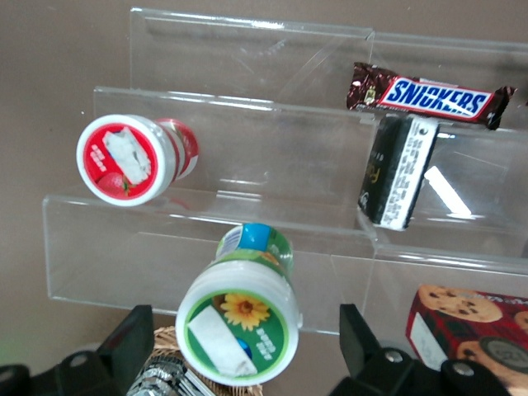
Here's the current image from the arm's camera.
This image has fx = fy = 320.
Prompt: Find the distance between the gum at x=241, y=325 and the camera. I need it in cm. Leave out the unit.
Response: 13.6

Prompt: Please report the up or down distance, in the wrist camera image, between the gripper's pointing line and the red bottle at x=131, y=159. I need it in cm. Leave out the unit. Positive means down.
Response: -7.2

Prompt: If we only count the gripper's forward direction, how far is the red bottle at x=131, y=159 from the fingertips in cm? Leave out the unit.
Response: 4.1

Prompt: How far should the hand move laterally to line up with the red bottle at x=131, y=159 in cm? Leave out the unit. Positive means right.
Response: -7.1

